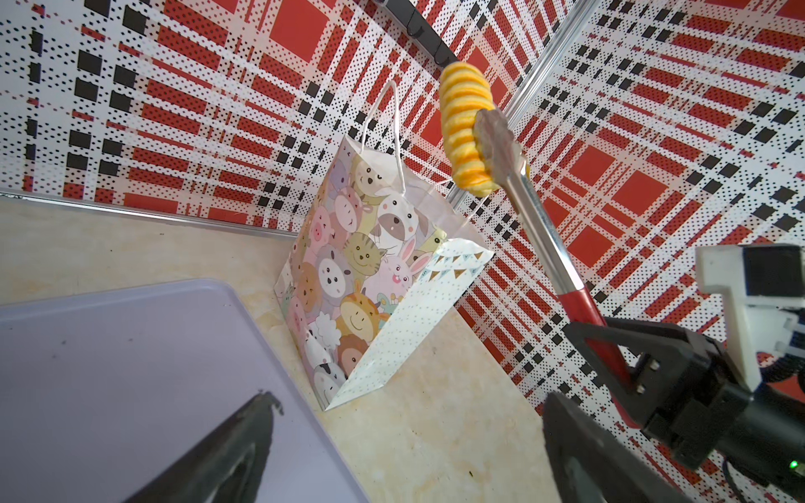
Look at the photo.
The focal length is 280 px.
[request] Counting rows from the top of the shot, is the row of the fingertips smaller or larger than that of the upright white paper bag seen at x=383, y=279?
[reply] larger
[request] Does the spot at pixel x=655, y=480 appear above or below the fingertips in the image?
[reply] below
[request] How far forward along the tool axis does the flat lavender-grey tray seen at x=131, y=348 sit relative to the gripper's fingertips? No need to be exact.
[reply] about 16 centimetres
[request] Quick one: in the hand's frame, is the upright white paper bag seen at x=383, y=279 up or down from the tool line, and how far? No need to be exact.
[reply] down: 8 centimetres
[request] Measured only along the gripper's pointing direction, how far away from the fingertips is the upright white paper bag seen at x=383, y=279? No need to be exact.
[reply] about 20 centimetres
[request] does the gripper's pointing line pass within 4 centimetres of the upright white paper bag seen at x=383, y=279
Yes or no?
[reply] no
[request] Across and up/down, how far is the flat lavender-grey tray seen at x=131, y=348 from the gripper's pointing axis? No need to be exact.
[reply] left: 29 centimetres / down: 13 centimetres
